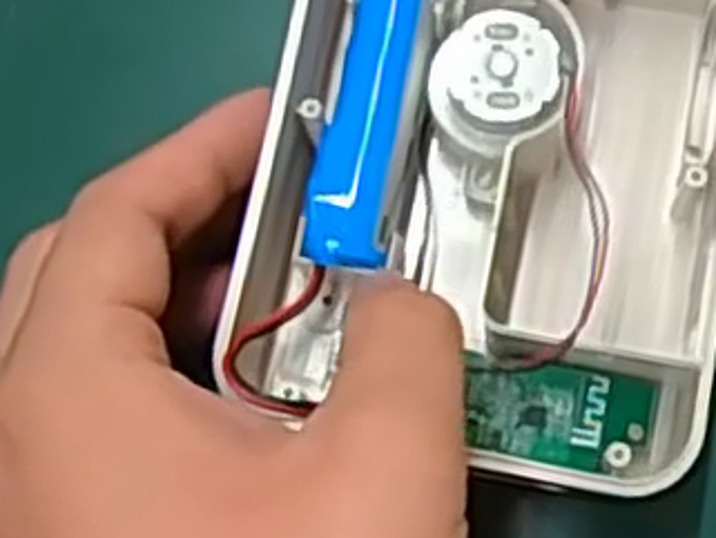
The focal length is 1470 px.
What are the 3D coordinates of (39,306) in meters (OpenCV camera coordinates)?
(-0.056, 0.006, 0.265)

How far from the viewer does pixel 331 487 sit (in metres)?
0.24

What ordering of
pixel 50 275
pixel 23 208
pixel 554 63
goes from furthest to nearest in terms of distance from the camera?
pixel 23 208
pixel 554 63
pixel 50 275

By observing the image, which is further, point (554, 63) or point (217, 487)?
point (554, 63)

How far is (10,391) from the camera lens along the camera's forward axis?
0.26 meters

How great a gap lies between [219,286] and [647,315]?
0.313 ft

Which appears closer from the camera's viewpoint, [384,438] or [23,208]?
[384,438]

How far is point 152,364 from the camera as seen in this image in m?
0.26

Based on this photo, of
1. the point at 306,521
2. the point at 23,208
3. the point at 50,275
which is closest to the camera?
the point at 306,521

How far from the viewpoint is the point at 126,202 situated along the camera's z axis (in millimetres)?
290

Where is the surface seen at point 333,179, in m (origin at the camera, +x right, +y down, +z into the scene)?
(-0.005, -0.019, 0.313)

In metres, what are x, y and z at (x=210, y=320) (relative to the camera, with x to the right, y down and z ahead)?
(-0.032, 0.011, 0.328)

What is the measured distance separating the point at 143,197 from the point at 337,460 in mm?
77

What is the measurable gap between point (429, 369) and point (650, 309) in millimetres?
82

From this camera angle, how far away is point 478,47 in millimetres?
307

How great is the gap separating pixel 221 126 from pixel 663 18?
0.11 m

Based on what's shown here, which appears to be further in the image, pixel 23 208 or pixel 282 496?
pixel 23 208

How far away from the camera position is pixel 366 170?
0.32 meters

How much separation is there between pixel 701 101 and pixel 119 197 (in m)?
0.13

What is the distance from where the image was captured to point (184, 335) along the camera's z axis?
327mm

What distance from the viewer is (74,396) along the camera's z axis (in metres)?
0.25

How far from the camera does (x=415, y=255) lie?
32.8 cm

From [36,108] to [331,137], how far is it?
0.39 m
